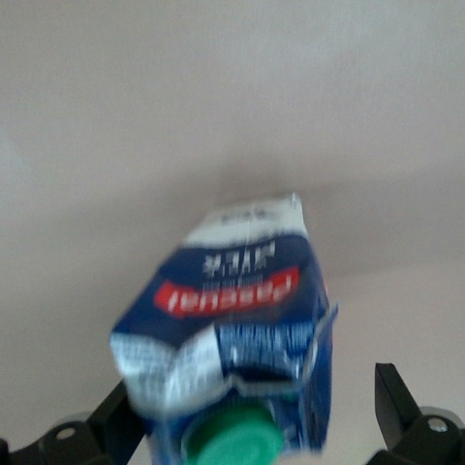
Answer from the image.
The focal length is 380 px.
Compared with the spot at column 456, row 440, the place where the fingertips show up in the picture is higher.
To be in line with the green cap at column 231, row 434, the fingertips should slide 0.7 centimetres left.
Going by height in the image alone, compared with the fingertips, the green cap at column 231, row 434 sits lower.
